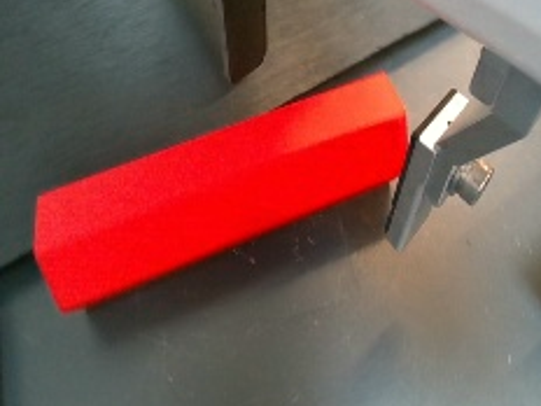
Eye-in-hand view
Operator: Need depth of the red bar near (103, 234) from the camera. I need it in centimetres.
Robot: 13.3
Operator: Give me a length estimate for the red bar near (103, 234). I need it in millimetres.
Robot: 147
